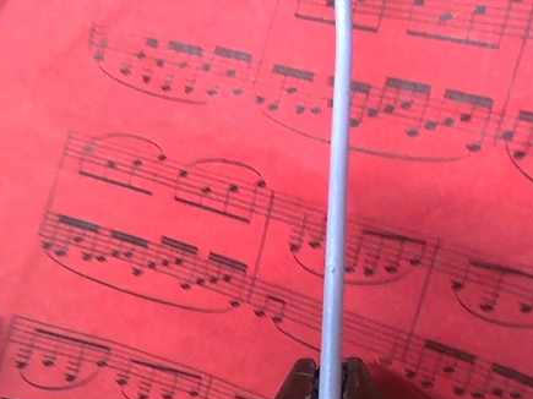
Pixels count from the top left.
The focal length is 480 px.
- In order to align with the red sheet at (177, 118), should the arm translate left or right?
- Left, as far as I can tell.
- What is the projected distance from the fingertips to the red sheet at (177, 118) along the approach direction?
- 56 millimeters more.
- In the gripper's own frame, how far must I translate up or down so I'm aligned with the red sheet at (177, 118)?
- Move the gripper 36 millimeters up.
